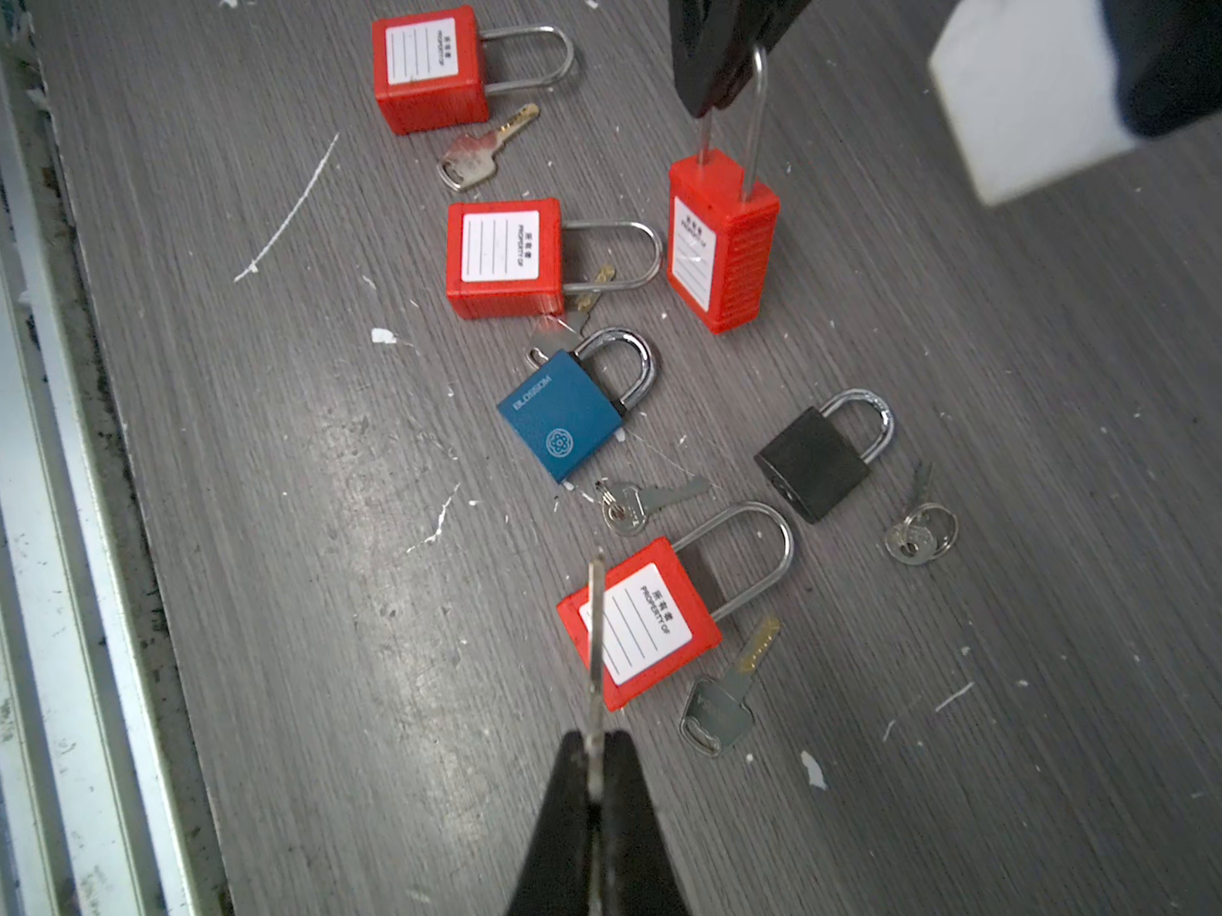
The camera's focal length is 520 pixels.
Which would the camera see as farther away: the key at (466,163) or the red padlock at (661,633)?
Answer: the key
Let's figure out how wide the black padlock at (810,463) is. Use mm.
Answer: roughly 31 mm
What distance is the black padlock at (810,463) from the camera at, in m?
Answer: roughly 0.192 m
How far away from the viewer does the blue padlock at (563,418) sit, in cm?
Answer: roughly 19.6 cm
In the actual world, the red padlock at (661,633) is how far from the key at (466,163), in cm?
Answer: roughly 20.5 cm
